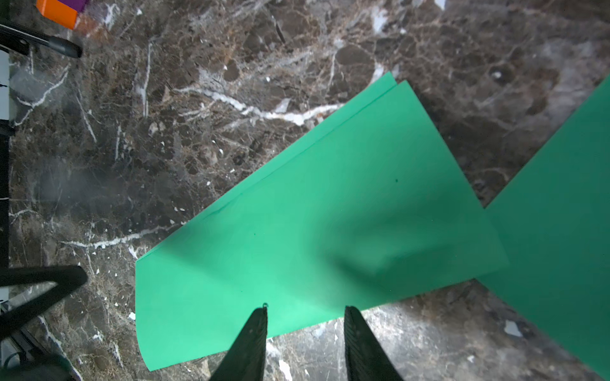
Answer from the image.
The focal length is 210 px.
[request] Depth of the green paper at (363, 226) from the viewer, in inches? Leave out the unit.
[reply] 4.9
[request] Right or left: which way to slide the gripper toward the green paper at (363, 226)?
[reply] right
